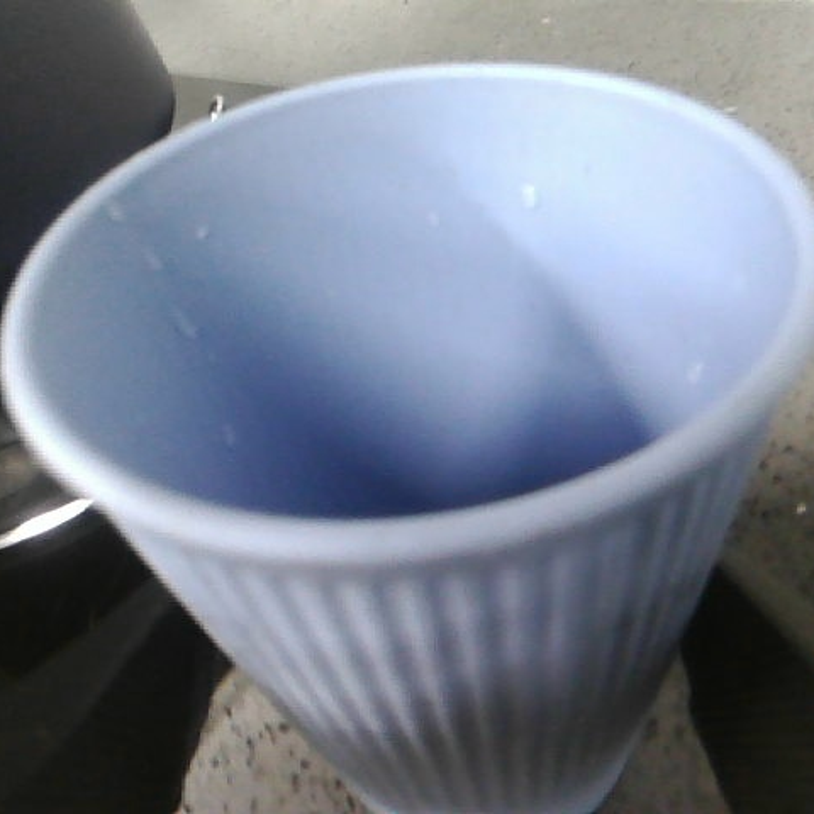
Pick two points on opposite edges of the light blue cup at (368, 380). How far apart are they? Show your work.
Physical span ~ 7.3 cm
Edge pixels: (46, 235), (721, 540)
Apparent span = sqrt((721 - 46)**2 + (540 - 235)**2) = 741 px
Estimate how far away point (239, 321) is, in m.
0.11
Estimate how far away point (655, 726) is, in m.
0.15
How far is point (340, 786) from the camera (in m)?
0.16
